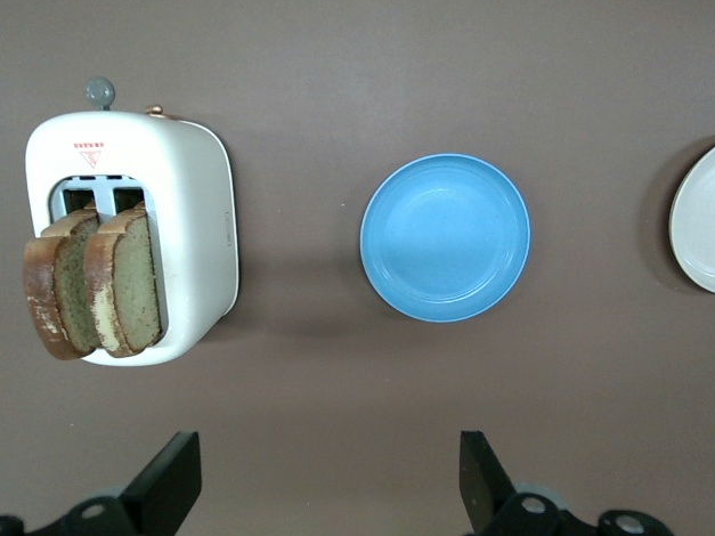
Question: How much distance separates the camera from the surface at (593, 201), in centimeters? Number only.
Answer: 52.7

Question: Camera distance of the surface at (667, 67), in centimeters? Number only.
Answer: 49.4

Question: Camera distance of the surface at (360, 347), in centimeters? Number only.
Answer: 56.5

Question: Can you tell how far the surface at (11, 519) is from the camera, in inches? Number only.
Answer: 4.0

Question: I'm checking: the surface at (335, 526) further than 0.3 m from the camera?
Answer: yes

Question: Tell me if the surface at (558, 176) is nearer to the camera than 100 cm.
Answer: yes

